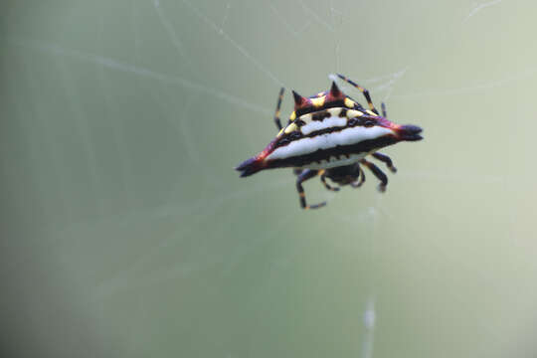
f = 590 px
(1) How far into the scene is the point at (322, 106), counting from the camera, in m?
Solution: 0.039 m
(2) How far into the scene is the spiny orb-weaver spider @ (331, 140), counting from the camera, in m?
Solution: 0.038 m
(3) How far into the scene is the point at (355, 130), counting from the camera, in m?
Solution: 0.038 m
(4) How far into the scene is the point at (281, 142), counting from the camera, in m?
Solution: 0.039 m
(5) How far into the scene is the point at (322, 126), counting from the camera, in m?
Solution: 0.038 m
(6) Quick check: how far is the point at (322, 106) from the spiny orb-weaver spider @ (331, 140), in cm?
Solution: 0.3 cm
